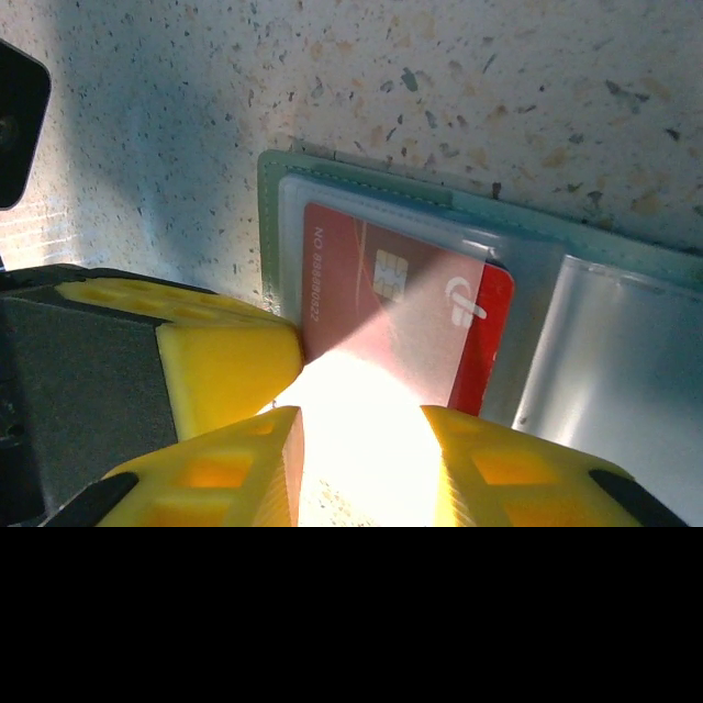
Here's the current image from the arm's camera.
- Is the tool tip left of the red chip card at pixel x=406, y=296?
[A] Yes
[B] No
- [A] Yes
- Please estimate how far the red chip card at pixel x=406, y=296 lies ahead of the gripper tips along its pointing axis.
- 1.4 cm
